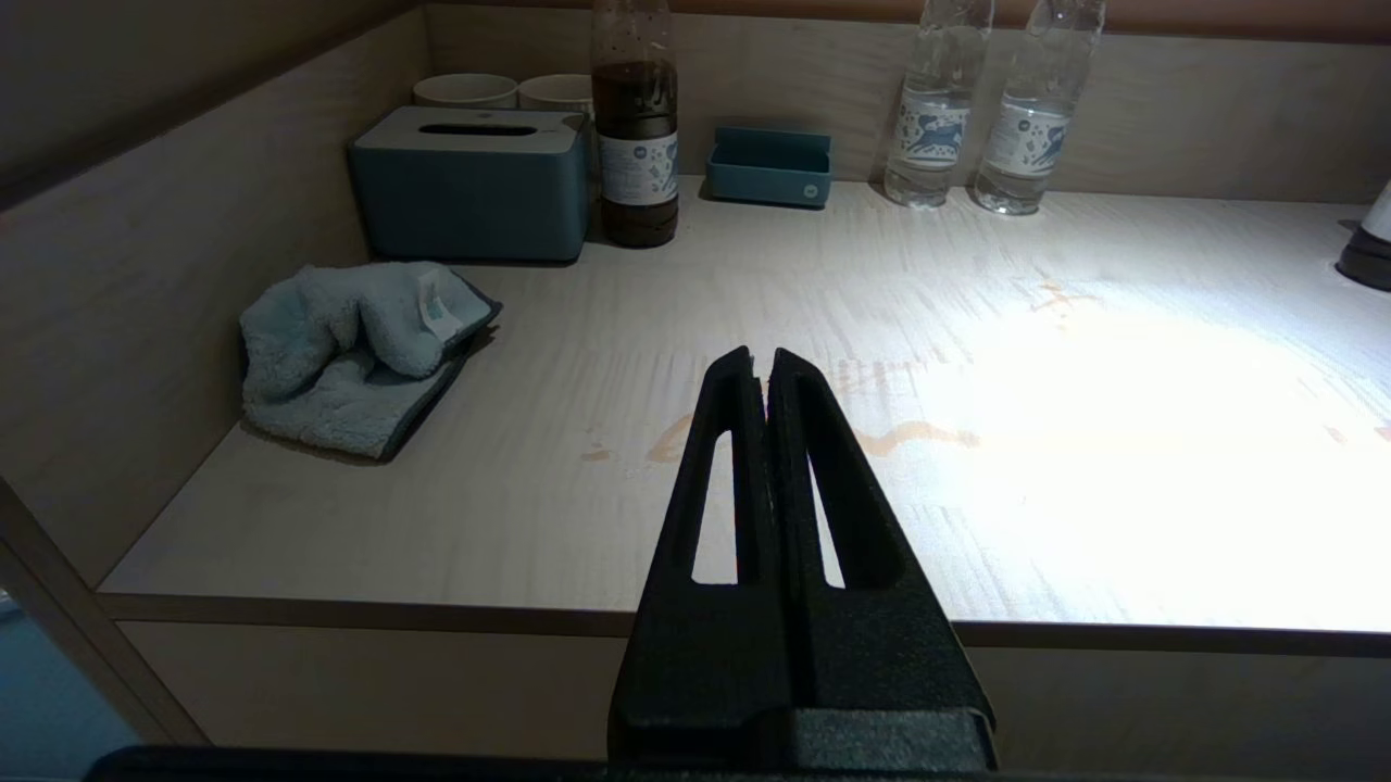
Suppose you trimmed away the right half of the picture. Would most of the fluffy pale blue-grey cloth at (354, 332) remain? yes
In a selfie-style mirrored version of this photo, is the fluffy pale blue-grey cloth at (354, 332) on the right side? yes
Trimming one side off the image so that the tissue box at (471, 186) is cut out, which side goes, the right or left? left
